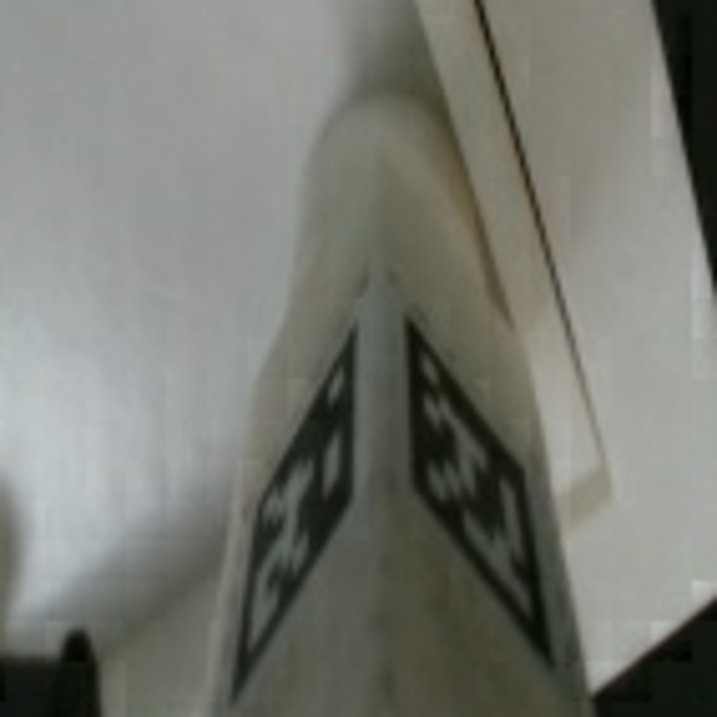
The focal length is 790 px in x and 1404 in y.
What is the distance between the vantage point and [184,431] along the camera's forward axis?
0.511 feet

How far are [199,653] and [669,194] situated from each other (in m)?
0.096

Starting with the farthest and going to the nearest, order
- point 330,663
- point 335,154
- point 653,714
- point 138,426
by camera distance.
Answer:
point 653,714, point 138,426, point 335,154, point 330,663

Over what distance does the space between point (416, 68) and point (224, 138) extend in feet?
0.113

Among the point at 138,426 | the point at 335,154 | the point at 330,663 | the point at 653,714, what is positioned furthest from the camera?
the point at 653,714

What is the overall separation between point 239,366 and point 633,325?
72 millimetres

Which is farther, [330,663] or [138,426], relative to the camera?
[138,426]

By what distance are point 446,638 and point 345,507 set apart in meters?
0.013

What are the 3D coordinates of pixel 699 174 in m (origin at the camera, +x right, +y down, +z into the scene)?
(0.062, -0.019, 0.144)

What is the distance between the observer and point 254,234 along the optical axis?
0.475 ft

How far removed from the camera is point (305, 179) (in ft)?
0.457

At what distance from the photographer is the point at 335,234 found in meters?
0.114

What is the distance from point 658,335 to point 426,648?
0.235 feet

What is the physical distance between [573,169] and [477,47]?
0.018 meters

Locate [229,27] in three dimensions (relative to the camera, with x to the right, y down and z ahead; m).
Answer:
(-0.022, -0.032, 0.134)

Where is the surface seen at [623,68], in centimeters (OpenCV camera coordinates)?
(3.7, -2.3, 11.0)

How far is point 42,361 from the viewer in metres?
0.152

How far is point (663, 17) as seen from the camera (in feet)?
0.447

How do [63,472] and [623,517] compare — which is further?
[63,472]

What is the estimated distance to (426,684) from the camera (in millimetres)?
62

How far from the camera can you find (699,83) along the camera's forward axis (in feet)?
0.458

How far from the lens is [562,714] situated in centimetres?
7.7

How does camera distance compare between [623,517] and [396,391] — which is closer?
[396,391]
